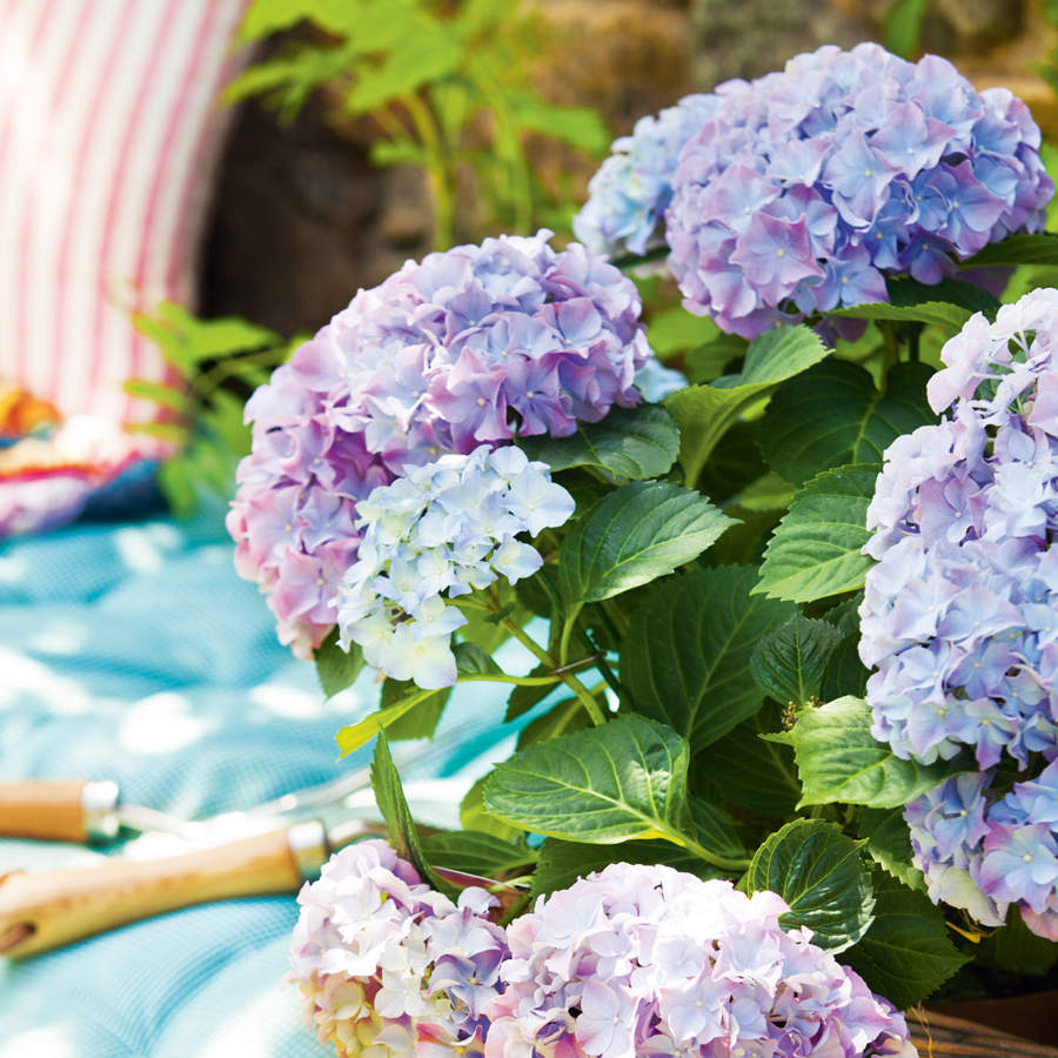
- How long would a straight line from the white hydrangea flower head at [441, 555] to the lavender hydrangea bloom at [422, 401] be?
- roughly 6.2 centimetres
- Tell me how far into the scene the metal ferrule at [100, 810] sits, measured from the camera.
- roughly 89.9 centimetres
- From end to end, how long is the metal ferrule at [100, 810]?
- roughly 2.9 centimetres
- How far does the white hydrangea flower head at [441, 555] extend at its longest?
- roughly 8.8 centimetres
- Work out how long the lavender hydrangea bloom at [422, 401] is.
- roughly 16.5 centimetres
- Quick one: depth of the lavender hydrangea bloom at [422, 401]?
- roughly 64.4 centimetres
